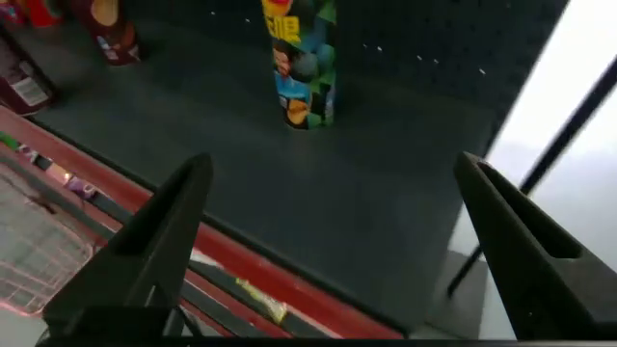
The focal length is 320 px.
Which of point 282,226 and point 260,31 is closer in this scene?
point 282,226

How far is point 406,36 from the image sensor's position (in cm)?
39.9

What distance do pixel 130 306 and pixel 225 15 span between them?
0.554 meters

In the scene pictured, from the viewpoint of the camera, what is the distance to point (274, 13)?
0.281 m

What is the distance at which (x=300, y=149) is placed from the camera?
0.366m

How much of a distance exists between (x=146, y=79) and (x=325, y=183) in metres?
0.348

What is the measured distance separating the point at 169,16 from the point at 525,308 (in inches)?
27.41

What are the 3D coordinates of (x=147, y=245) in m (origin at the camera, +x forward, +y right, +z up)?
(0.080, -0.041, -0.018)

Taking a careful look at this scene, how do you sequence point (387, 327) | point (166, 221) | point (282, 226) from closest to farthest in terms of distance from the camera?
point (166, 221), point (387, 327), point (282, 226)

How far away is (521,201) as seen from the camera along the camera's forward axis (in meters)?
0.096

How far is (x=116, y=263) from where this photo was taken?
74 millimetres

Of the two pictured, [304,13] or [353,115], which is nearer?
[304,13]

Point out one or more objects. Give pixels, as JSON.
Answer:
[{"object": "wire basket", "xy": [28, 252]}]

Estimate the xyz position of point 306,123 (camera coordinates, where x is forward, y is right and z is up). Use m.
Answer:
(0.379, -0.003, 0.061)

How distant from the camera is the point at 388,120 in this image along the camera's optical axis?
1.280 ft

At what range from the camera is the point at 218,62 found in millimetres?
506

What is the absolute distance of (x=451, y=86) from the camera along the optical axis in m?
0.412

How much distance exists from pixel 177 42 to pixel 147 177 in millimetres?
313
